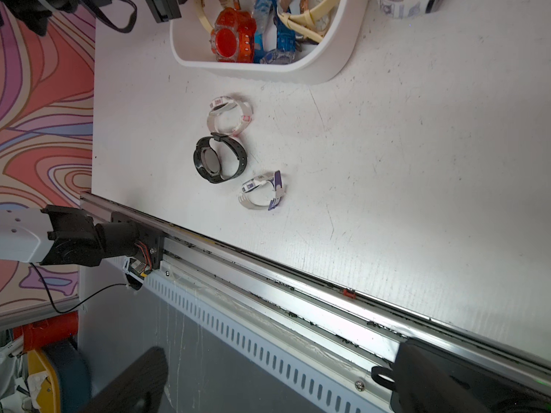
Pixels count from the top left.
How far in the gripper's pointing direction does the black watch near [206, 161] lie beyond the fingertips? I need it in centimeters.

27.4

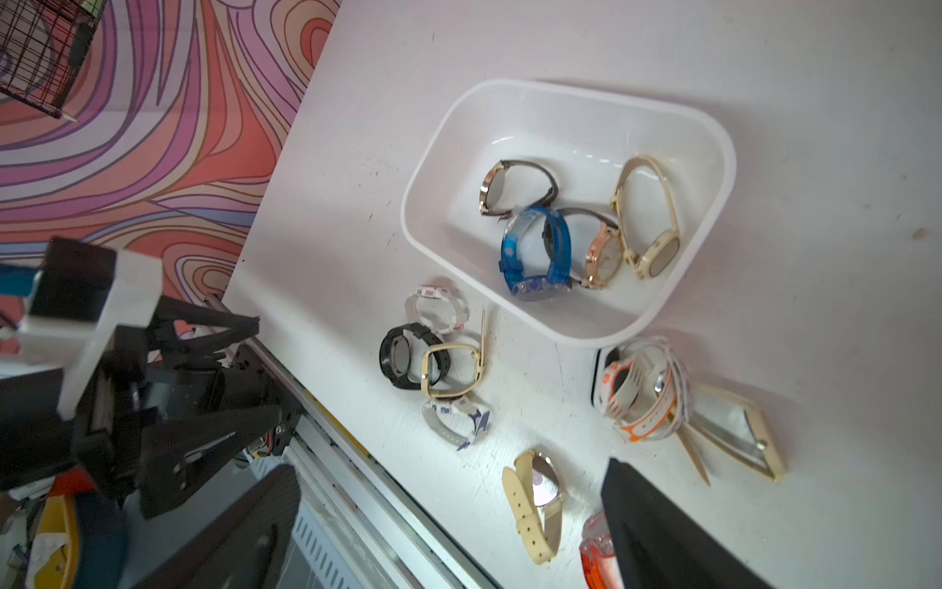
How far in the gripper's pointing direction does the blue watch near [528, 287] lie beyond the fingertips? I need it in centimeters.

19.0

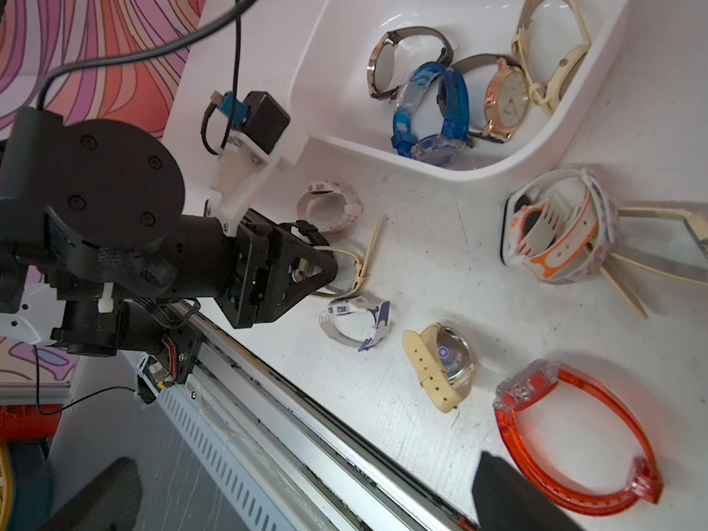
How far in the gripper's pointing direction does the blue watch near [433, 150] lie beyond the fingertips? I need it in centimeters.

22.9

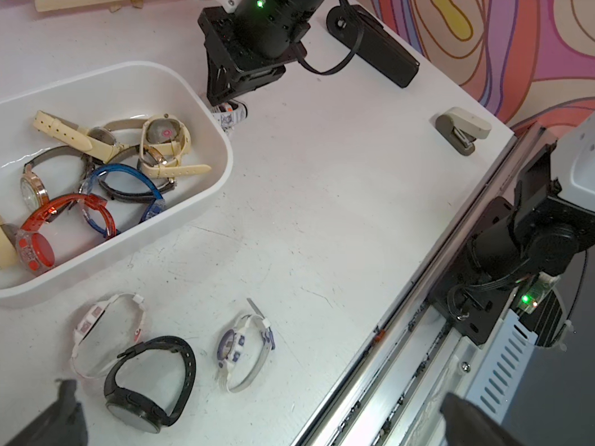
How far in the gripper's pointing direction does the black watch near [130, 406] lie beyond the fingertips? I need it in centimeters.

11.4

